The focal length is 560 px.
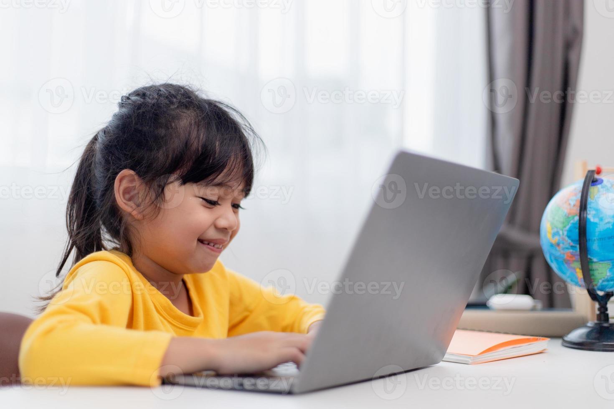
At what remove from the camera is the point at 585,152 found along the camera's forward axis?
2.09m

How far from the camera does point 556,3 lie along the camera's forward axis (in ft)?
6.39

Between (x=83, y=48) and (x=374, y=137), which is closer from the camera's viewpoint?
(x=83, y=48)

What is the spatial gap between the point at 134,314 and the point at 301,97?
3.44 feet

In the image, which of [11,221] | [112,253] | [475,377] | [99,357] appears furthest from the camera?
[11,221]

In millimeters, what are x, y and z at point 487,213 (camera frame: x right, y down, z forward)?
(224, 11, 694)

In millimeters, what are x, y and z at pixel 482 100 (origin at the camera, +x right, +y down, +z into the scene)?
(634, -375, 2012)

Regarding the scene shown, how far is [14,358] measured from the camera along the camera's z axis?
87 cm

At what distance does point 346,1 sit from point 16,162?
1085 millimetres

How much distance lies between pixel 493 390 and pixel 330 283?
112 cm

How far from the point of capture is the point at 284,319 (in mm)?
1104

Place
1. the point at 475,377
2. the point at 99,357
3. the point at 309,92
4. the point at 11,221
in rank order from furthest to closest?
the point at 309,92 > the point at 11,221 > the point at 475,377 > the point at 99,357

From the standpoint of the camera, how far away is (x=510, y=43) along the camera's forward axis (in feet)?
6.36

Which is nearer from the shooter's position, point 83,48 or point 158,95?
point 158,95

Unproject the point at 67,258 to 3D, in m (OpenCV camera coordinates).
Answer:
(-0.44, 0.10, 1.02)

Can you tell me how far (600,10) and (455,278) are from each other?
6.12ft

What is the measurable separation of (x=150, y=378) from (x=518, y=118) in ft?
5.60

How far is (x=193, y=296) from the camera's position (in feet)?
3.30

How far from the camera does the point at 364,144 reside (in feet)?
5.90

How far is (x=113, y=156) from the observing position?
96 cm

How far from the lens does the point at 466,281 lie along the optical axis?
0.73 meters

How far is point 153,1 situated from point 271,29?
13.7 inches

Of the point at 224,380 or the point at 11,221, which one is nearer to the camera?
the point at 224,380
